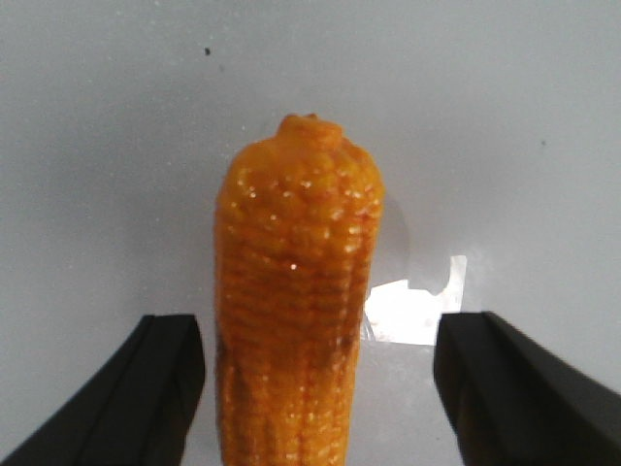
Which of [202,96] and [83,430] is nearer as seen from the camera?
[83,430]

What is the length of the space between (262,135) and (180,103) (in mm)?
27

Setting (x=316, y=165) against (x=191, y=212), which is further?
(x=191, y=212)

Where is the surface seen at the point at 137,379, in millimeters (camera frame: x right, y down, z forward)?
(-31, 29, 88)

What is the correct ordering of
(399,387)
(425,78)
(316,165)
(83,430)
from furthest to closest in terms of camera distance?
(399,387)
(425,78)
(316,165)
(83,430)

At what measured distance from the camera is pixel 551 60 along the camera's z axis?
0.141 meters

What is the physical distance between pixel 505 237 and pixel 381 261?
39 millimetres

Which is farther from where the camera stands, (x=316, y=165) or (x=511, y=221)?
(x=511, y=221)

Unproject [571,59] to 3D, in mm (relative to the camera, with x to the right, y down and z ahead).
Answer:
(77, -47, 141)

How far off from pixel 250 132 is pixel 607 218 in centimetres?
11.4

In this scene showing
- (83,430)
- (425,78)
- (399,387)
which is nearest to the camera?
(83,430)

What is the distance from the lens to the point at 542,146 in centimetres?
14.6

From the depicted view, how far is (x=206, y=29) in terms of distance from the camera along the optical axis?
0.143 metres

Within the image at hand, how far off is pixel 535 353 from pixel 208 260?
3.99 inches

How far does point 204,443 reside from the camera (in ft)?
0.559

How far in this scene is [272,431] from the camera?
4.71 inches

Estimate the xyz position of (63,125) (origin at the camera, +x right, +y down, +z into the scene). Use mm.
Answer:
(-76, -30, 150)

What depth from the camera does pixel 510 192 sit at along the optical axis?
0.149 m

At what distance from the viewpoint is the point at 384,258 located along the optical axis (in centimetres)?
15.5

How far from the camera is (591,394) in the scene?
0.255ft

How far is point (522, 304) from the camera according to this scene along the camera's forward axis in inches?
6.12

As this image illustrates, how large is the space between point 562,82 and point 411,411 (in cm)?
11.5

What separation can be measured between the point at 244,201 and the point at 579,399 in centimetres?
7.3
